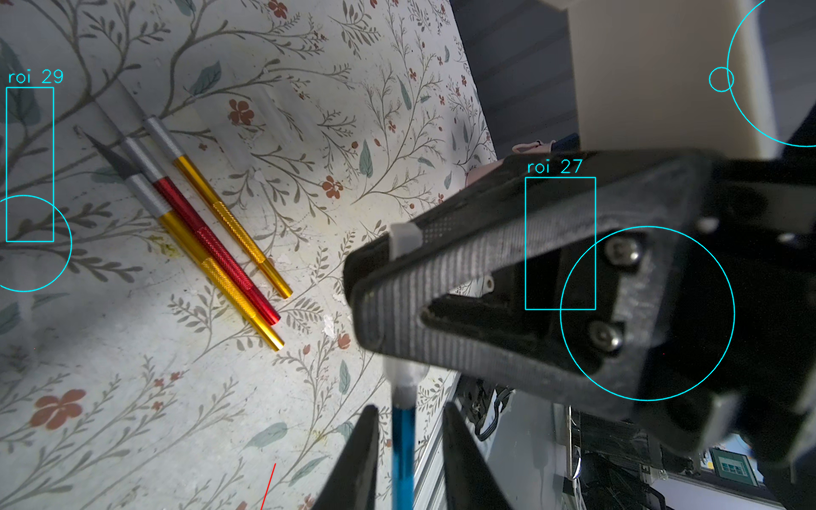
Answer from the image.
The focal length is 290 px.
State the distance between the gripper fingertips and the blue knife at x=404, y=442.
I estimate 0.016 meters.
